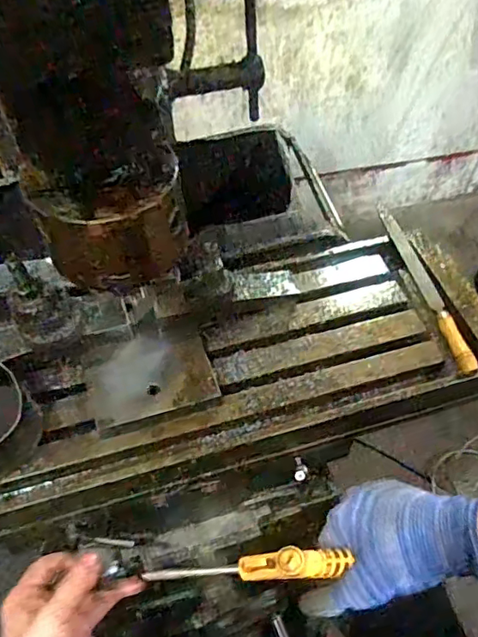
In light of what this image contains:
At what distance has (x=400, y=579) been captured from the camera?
12.22 inches

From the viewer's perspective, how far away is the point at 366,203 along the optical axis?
7.100 ft

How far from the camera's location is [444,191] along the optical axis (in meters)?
2.17

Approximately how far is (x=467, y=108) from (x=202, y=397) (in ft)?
6.01

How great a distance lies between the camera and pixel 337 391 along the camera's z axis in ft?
1.88

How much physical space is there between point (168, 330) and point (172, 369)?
0.05 m

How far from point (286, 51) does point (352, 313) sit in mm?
1269

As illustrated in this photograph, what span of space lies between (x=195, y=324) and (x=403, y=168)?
172.0cm

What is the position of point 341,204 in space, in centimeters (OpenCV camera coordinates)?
(39.5, -39.9, 213.3)

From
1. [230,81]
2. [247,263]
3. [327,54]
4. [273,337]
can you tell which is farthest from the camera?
[327,54]

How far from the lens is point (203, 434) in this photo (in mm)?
540

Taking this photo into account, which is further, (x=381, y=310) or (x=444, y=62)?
(x=444, y=62)

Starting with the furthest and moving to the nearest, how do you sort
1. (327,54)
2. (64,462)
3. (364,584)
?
(327,54)
(64,462)
(364,584)

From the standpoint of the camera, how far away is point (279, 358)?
597 millimetres

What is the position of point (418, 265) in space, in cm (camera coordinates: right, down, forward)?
(22.8, -5.9, 68.9)

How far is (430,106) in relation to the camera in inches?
76.58

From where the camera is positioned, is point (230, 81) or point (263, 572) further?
point (230, 81)

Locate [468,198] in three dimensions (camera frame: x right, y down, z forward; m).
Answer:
(0.952, -0.464, 2.308)

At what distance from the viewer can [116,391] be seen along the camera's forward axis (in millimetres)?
562

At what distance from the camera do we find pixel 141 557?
23.70 inches

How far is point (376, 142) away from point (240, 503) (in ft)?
5.44

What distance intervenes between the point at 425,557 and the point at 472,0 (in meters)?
1.79

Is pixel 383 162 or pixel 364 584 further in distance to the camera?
pixel 383 162
